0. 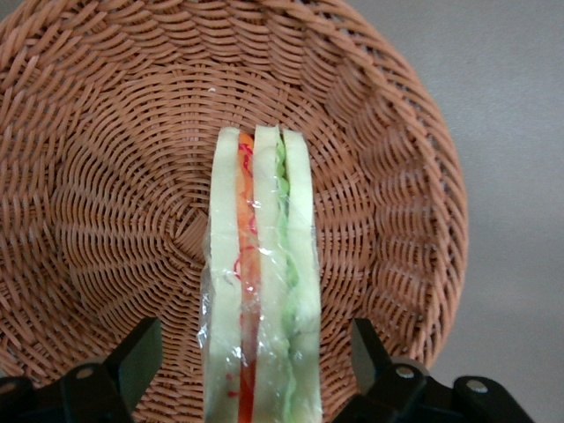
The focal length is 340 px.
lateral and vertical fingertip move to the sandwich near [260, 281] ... right by 0.1 in, up by 1.1 in
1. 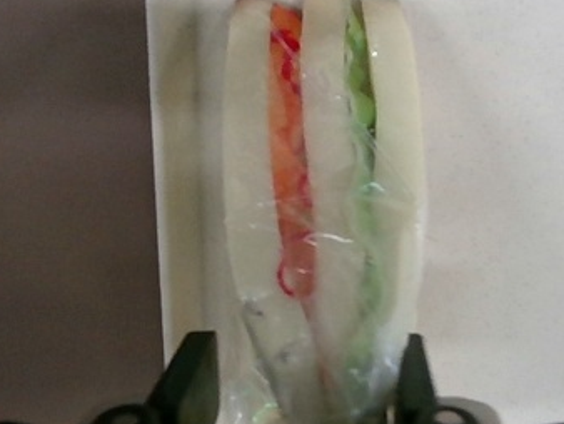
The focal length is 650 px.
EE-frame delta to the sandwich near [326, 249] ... right by 0.2 in, up by 1.4 in, back by 0.8 in
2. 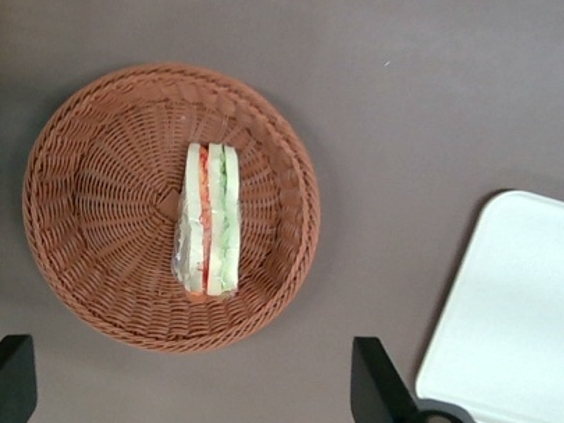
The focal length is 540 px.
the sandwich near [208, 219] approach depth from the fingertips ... 12.7 in
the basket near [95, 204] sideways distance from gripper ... left by 5.4 in
